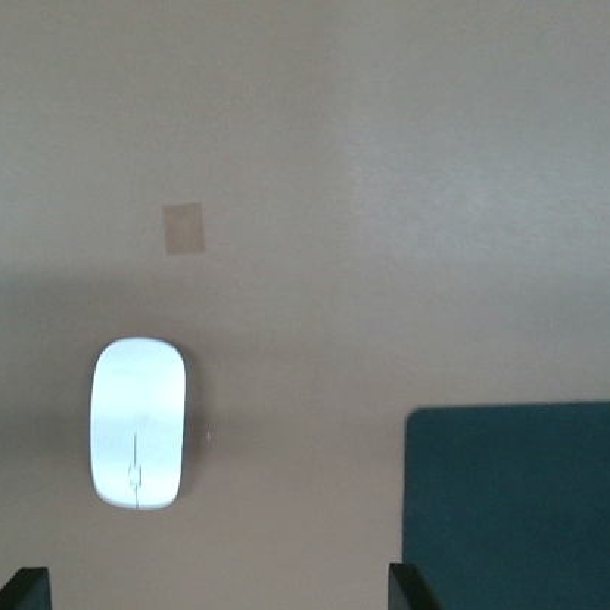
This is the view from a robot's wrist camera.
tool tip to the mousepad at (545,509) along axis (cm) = 23
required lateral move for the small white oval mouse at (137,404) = left
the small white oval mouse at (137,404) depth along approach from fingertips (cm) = 21
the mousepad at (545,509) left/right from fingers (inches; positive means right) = 8
